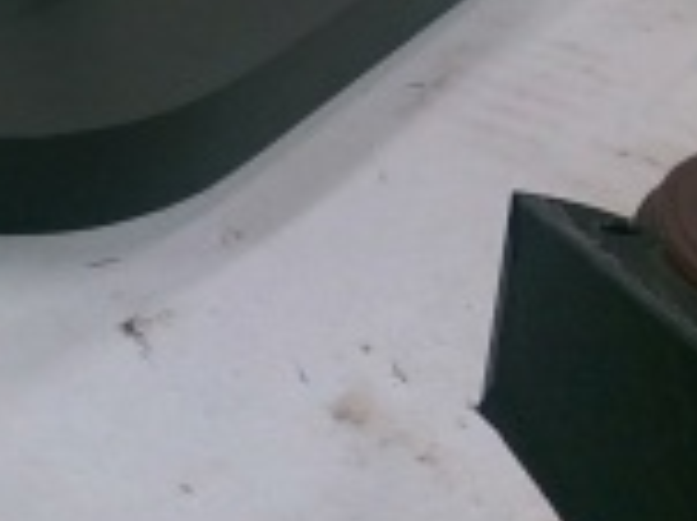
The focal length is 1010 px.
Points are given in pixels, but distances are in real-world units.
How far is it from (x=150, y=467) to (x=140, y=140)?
0.267 feet

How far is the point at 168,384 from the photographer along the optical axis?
0.212 m

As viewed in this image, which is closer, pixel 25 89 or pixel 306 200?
pixel 306 200

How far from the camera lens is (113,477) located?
193 mm

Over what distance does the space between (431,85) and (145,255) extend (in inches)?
4.47

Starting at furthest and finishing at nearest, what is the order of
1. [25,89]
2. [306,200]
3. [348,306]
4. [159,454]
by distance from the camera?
[25,89], [306,200], [348,306], [159,454]

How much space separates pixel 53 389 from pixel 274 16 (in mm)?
170

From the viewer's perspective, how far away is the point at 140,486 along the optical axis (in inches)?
7.56

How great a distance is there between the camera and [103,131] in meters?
0.228

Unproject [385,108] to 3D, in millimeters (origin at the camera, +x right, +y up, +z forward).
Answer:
(9, 44, 299)

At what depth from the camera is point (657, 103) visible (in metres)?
0.316

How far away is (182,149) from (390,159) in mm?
61

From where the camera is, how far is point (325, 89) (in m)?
0.292

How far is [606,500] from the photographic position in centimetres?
9.6

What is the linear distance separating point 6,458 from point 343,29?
0.156 metres

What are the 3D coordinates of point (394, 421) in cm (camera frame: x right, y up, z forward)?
(0.8, -3.3, 21.4)

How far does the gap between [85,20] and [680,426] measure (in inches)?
10.77

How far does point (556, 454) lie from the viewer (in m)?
0.103

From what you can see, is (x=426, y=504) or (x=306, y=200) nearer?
(x=426, y=504)

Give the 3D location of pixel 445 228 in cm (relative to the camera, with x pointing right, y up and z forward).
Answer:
(2.2, 0.8, 26.3)

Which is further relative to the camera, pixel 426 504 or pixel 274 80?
pixel 274 80

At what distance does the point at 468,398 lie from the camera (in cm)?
22.2

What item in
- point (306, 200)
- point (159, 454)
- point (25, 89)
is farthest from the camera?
point (25, 89)
